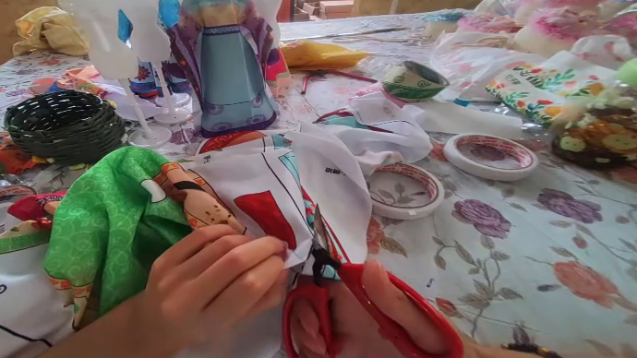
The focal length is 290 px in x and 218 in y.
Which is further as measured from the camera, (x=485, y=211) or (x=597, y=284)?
(x=485, y=211)

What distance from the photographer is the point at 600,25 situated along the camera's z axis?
0.543 m

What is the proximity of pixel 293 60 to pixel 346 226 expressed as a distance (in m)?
0.498

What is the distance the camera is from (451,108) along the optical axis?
0.460m

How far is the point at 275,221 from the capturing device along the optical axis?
0.730 feet

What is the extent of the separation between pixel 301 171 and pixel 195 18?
243mm

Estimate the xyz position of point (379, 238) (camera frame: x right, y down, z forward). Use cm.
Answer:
(5.3, 7.1, 30.7)

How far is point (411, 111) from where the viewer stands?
1.469 feet

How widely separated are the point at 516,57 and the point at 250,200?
0.566 m

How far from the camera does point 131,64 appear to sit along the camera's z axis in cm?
28.4

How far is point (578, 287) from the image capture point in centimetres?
29.7

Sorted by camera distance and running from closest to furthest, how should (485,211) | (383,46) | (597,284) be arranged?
1. (597,284)
2. (485,211)
3. (383,46)

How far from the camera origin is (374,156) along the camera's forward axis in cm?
34.2

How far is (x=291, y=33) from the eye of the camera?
2.797 ft

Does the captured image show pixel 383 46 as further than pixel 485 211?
Yes

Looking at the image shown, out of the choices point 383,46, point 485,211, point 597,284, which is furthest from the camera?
point 383,46

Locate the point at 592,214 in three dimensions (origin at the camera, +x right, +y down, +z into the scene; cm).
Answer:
(26.4, 4.1, 36.3)

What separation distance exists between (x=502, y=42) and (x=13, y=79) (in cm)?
105.8

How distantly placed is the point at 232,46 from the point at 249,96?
8.5 cm

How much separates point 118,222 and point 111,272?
4.5 centimetres

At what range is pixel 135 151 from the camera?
24.5 cm

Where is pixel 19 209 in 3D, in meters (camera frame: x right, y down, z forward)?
(-0.239, 0.035, 0.206)
